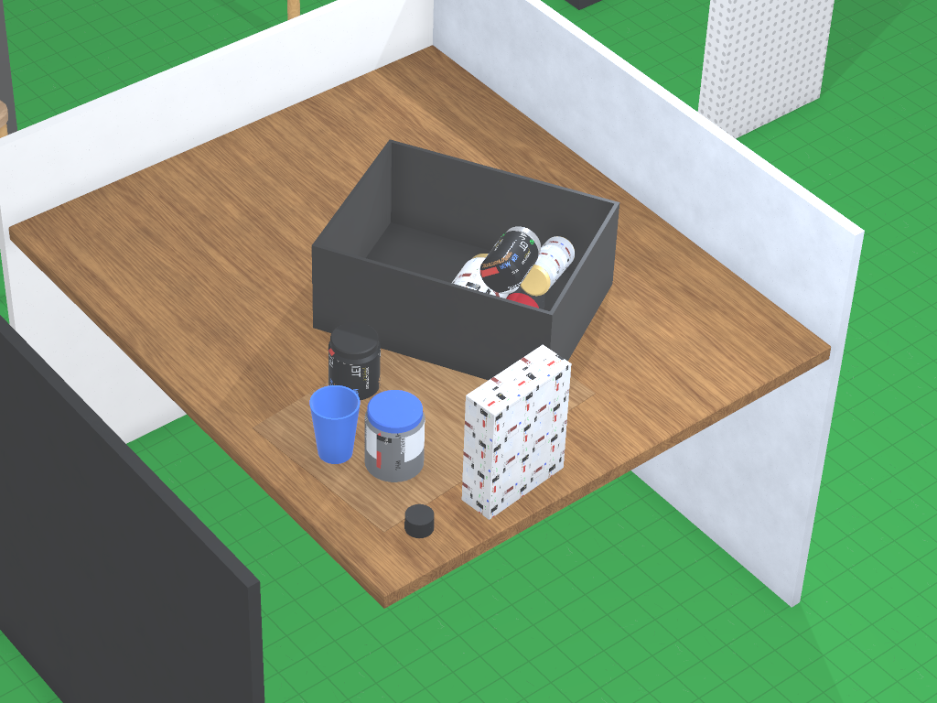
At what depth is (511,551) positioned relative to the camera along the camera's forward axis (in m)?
4.43

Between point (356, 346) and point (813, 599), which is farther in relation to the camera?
point (813, 599)

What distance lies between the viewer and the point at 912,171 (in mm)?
5302

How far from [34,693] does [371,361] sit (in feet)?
2.93

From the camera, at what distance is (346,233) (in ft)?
12.97

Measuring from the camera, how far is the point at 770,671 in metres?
4.24

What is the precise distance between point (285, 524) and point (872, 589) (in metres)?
1.06

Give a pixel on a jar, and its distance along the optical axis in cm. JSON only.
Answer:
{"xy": [394, 436], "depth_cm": 362.5}

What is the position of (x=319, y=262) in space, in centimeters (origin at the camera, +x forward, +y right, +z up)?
(385.0, -23.1, 13.9)

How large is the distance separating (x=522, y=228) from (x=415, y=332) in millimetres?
232

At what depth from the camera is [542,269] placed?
3.88 metres

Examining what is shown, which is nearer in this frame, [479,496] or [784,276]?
[479,496]

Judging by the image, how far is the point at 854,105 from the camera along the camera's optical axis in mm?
5474

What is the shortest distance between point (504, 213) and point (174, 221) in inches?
22.06

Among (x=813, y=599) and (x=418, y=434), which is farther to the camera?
(x=813, y=599)

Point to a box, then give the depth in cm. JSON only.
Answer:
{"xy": [515, 431], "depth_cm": 356.7}

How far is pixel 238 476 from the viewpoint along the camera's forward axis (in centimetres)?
455.4

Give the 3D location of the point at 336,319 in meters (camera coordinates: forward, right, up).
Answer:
(3.914, -0.209, 0.051)

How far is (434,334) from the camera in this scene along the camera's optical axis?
3.85 meters
